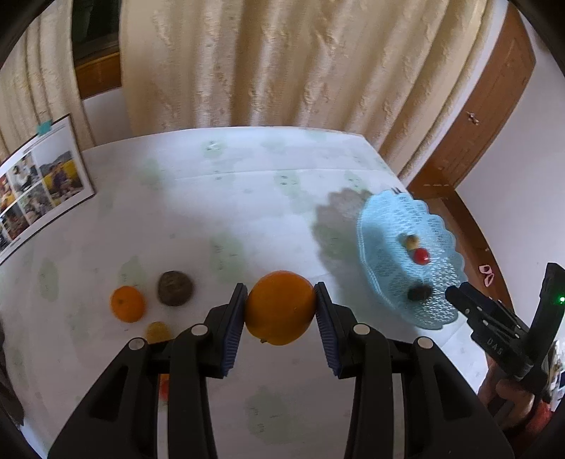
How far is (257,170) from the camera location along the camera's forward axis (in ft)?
1.121

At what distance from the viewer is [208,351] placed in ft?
0.216

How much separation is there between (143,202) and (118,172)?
10.0cm

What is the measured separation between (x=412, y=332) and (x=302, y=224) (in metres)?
0.224

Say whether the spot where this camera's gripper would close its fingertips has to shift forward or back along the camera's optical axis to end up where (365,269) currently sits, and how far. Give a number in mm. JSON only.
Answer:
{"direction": "forward", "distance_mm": 96}

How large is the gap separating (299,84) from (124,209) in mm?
545

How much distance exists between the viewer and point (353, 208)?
0.341 m

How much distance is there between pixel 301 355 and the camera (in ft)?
0.673

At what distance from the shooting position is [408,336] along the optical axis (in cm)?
23.5

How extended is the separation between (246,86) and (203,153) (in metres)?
0.284

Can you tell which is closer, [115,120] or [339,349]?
[339,349]

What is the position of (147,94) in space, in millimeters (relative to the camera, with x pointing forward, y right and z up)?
(408, -351, 369)

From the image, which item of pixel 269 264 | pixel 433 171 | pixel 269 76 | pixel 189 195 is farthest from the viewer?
pixel 433 171

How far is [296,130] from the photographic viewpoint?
0.424 m

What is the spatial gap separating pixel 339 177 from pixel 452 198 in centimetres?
231.7

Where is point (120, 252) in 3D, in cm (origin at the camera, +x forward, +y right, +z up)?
(21.9, -20.0, -2.4)

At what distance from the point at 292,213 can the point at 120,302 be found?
0.246 metres

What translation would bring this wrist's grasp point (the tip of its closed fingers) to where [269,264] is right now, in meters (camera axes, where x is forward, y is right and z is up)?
(0.127, -0.013, -0.003)

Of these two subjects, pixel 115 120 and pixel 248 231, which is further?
pixel 115 120

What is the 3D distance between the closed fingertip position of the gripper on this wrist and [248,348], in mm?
113

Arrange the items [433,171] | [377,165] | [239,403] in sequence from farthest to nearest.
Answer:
[433,171], [377,165], [239,403]

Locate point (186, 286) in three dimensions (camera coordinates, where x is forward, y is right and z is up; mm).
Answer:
(205, -97, -55)

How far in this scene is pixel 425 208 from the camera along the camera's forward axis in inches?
12.18

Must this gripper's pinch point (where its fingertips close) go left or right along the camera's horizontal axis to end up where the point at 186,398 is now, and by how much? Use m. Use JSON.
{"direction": "left", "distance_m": 0.025}

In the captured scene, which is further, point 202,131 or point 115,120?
point 115,120

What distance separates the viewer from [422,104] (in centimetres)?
59.9

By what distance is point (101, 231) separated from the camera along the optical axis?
225mm
